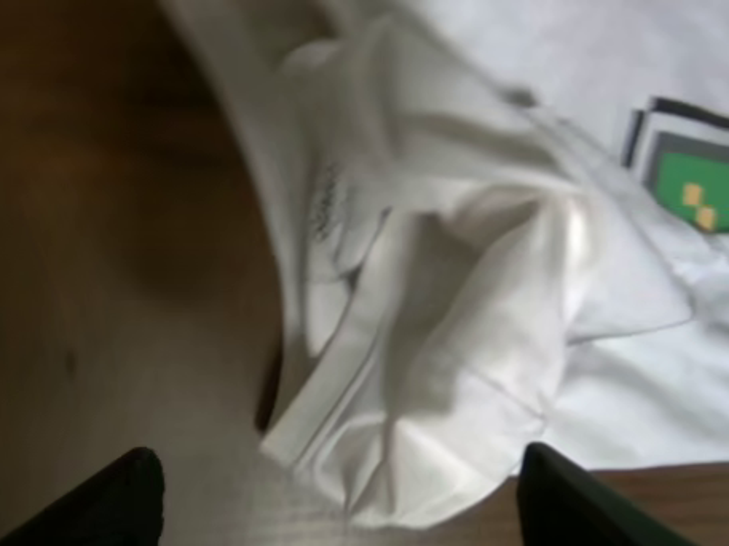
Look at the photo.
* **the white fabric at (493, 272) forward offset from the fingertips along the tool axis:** 74 mm
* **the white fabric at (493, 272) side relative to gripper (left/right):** right
